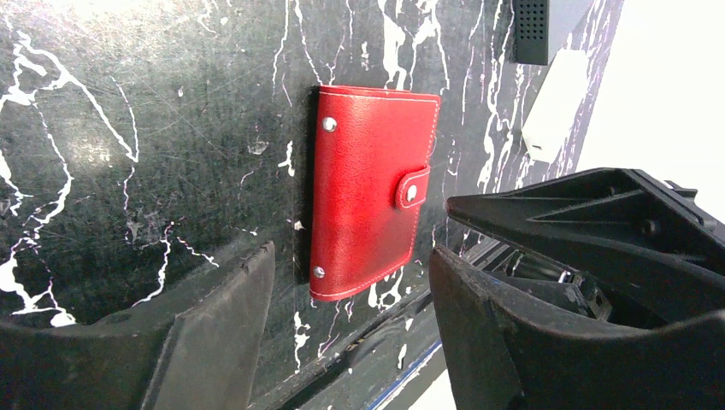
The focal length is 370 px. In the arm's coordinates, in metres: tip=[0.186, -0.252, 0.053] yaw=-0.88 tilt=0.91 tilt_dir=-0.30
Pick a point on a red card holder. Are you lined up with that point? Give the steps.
Red card holder: pixel (376, 123)
Spot straight below the gripper: (284, 220)
Error right in the image ≈ 0.038 m
Error up in the image ≈ 0.043 m
Image right, in the arm's axes = (cos(yaw), sin(yaw)) = (cos(-0.88), sin(-0.88)) = (0.637, -0.771)
Image up, in the arm's axes = (-sin(yaw), cos(yaw)) = (0.771, 0.637)
Move = error right × image right + error up × image up = 0.038 × (0.637, -0.771) + 0.043 × (0.771, 0.637) = (0.057, -0.002) m
New position = tip + move = (0.186, -0.252) + (0.057, -0.002) = (0.243, -0.254) m
Distance to move = √(0.057² + (-0.002)²) = 0.057 m
Lined up (within 0.02 m)? 0.057 ≥ 0.02, so no
